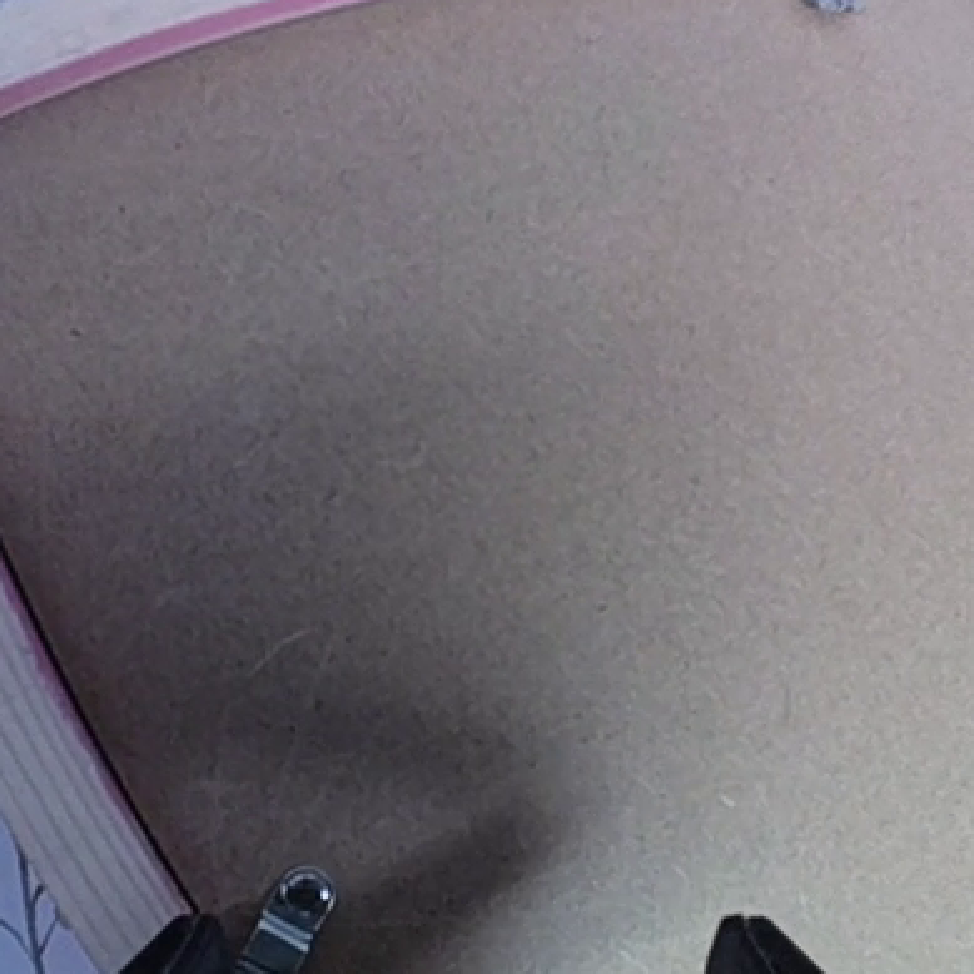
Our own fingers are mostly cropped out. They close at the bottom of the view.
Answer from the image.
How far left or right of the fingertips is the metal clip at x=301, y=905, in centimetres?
2.4cm left, roughly.
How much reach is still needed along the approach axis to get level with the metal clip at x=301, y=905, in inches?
0.6in in the pointing direction.
